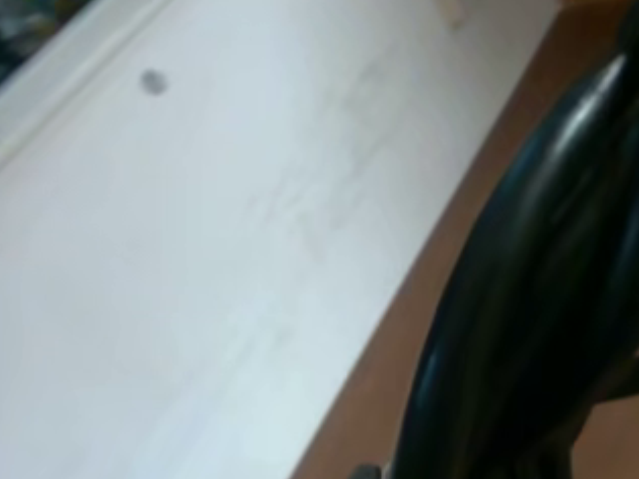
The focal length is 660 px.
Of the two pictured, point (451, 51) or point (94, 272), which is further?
point (451, 51)

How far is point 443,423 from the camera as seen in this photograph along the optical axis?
0.207ft

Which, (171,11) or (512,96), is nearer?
(171,11)

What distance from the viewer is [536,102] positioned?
2.666 ft

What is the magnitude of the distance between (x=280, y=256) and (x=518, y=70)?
460mm

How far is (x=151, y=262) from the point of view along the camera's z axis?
53.4 centimetres

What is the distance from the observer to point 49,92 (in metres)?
0.49

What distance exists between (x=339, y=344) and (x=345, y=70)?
0.27 metres

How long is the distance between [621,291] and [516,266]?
0.01 metres

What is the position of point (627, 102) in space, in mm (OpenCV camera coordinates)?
(31, -14, 63)

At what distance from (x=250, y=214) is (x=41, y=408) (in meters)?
0.22

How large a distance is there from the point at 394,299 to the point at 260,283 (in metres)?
0.18

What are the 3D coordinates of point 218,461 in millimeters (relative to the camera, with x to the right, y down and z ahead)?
(-86, 192, 577)

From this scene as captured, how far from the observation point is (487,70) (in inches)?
32.25

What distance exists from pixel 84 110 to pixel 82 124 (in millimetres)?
10

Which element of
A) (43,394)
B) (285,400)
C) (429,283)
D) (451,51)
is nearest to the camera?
(43,394)

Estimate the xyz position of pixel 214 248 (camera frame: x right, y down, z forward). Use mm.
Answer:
(-86, 8, 570)

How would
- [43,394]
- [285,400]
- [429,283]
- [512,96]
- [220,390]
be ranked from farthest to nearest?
[512,96] > [429,283] > [285,400] > [220,390] > [43,394]

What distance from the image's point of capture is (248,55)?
587mm

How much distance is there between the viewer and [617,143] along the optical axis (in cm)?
6.3

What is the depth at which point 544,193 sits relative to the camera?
0.06 m

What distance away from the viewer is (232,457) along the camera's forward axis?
58.6 centimetres

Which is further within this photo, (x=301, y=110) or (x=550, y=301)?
(x=301, y=110)
